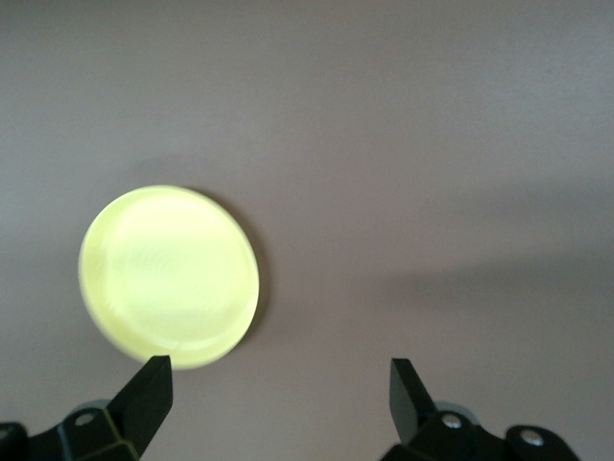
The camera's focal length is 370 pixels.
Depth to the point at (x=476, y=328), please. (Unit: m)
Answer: about 0.35m
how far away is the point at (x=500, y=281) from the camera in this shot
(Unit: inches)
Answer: about 14in
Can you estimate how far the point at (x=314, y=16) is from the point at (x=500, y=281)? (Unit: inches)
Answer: about 11in
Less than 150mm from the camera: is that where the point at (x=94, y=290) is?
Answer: nope
